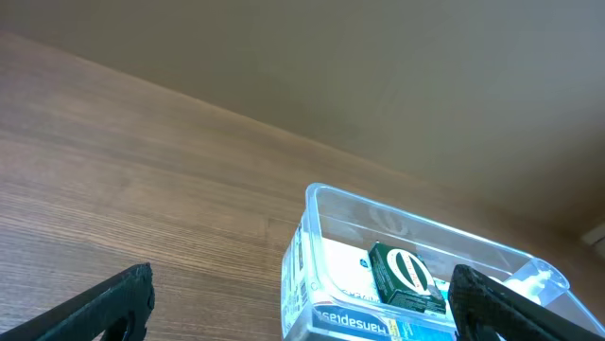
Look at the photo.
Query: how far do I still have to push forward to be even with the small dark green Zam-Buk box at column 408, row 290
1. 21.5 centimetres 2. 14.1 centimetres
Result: 2
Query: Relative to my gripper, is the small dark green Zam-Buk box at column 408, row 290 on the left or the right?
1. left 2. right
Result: 2
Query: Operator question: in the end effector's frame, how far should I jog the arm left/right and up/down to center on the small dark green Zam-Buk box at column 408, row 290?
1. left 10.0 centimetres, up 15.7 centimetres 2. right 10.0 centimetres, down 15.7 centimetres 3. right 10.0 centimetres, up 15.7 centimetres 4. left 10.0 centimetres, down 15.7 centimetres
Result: 2
